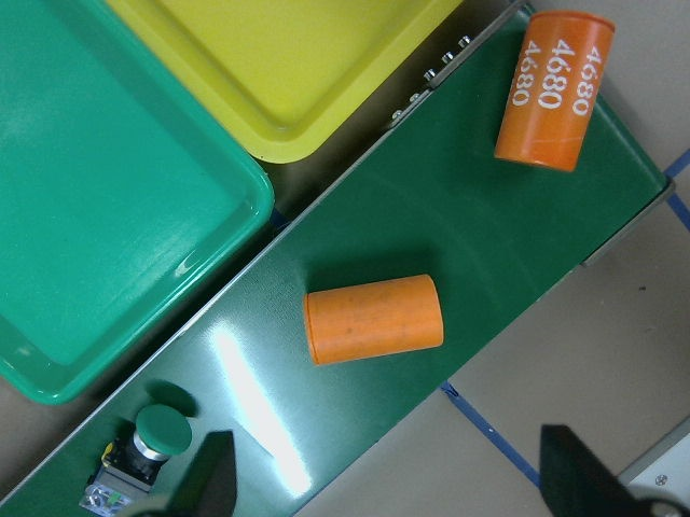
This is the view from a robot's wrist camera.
Tell me the sideways offset of the green button relative to the end effector. Use cm. No need to be exact. Answer: 13 centimeters to the left
distance camera the green button
Use cm. No need to be exact. Answer: around 33 centimeters
For alignment with the orange cylinder @ [566, 43], how much vertical motion in the tool frame does the gripper need, in cm? No need to be exact. Answer: 16 centimeters up
Give the horizontal offset in the image from the fingertips to the orange cylinder @ [566, 43]. Use cm. No need to be exact. Answer: 11 centimeters to the right
